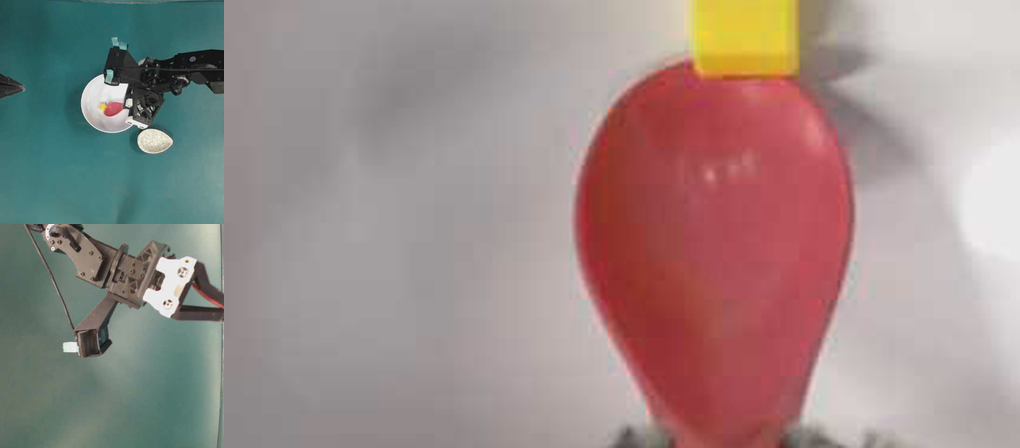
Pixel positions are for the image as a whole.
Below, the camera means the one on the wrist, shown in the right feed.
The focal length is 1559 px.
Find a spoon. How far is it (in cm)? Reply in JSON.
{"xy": [716, 259], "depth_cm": 18.6}
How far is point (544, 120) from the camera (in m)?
0.22
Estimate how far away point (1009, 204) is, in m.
0.22
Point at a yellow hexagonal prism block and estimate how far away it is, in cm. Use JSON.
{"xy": [743, 18], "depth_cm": 19.8}
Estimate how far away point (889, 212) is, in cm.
22.3
